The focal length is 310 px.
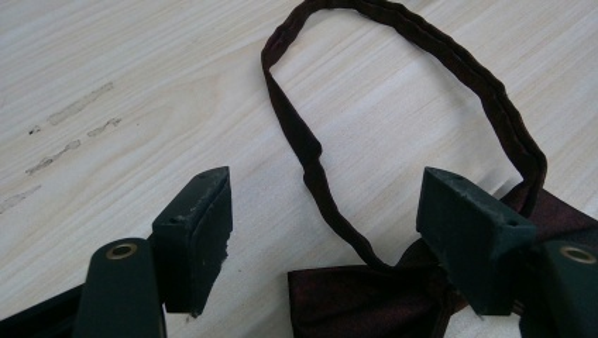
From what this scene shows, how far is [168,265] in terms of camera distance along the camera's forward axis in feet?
0.226

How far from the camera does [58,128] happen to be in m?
0.166

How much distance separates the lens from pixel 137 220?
0.142 m

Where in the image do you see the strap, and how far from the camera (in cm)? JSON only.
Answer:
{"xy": [452, 64], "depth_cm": 16.4}

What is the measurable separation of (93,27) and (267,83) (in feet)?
0.423

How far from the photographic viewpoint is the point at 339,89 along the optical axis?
6.50 inches

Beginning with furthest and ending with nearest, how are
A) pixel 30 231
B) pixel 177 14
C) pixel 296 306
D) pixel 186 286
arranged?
pixel 177 14 > pixel 30 231 > pixel 296 306 > pixel 186 286

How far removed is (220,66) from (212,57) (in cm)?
1.0

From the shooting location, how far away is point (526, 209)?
0.108 m

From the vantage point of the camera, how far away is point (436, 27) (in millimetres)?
180

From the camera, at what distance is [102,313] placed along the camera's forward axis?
0.050 metres

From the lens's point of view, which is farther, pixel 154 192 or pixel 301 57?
pixel 301 57

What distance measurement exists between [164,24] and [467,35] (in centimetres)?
18.5

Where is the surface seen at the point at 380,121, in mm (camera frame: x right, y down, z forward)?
(41, -24, 155)

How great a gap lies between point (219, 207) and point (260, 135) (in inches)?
2.94

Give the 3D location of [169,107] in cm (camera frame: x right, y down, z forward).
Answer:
(-7.1, -3.4, 16.7)

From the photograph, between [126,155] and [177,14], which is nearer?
[126,155]

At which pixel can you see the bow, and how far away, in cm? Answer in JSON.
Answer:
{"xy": [367, 303], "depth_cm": 11.9}

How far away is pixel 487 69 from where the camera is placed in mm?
156
